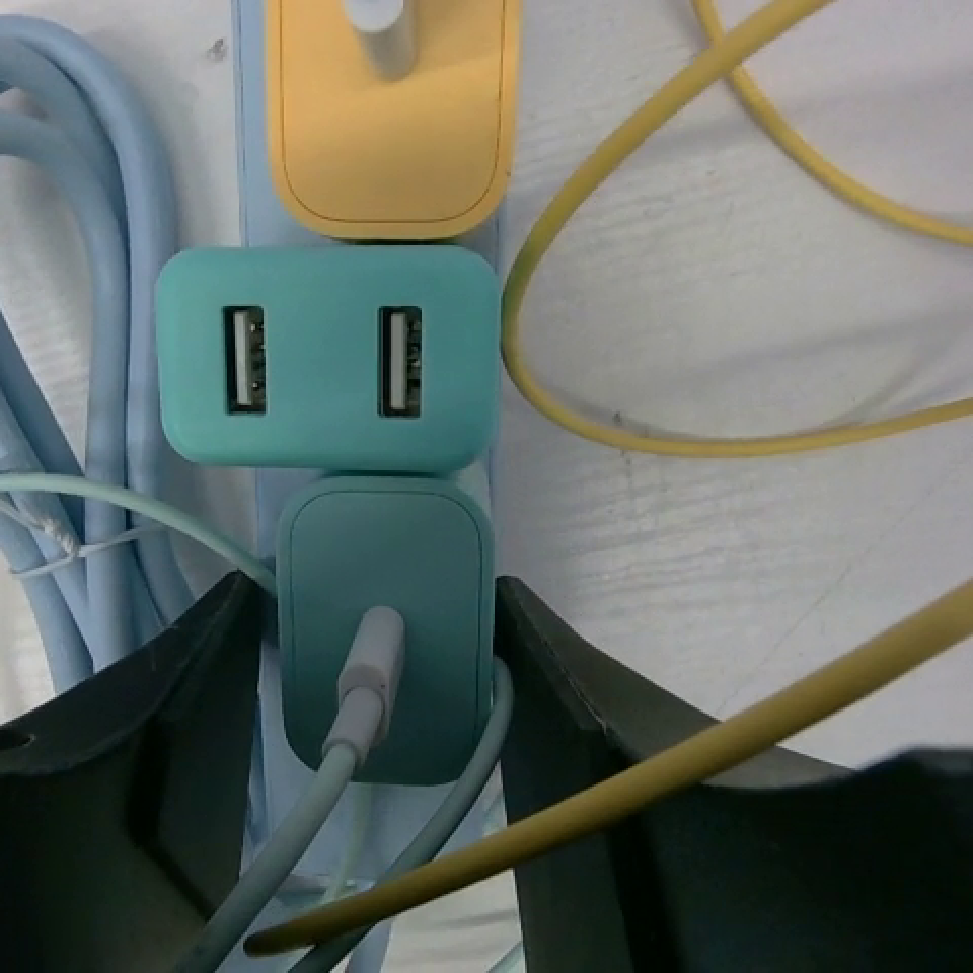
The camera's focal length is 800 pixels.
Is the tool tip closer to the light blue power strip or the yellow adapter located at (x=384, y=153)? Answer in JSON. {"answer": "light blue power strip"}
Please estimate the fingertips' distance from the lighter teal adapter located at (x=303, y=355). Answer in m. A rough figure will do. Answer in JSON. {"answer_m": 0.07}
